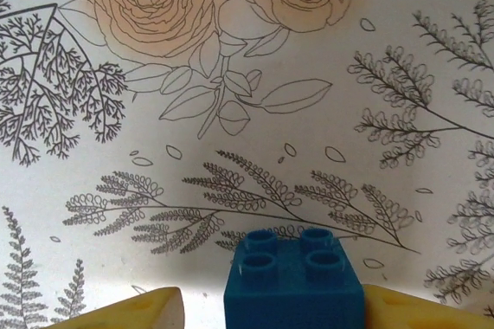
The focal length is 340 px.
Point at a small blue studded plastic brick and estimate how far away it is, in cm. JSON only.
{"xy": [295, 321], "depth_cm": 7.8}
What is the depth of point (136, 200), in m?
0.104
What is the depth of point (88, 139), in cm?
10.1
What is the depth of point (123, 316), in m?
0.073
